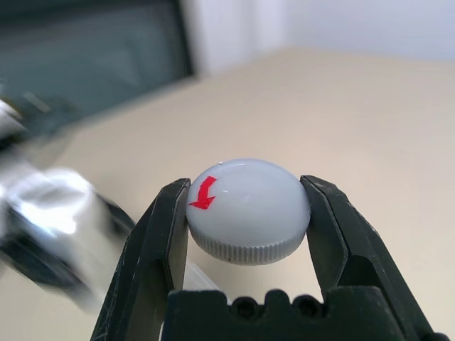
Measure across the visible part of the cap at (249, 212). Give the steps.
True size ≈ 4.8 cm
Edges: (186, 212), (310, 212)
Size in pixels = 310 - 186 = 124 px
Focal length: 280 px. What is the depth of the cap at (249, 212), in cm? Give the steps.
Depth = focal length × true size / size in pixels = 280 × 4.8 / 124 = 10.8 cm
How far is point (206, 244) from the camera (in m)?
0.104
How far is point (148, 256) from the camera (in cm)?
7.9
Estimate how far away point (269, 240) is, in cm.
9.8
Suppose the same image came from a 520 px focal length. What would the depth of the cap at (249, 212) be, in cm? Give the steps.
Depth = focal length × true size / size in pixels = 520 × 4.8 / 124 = 20.1 cm
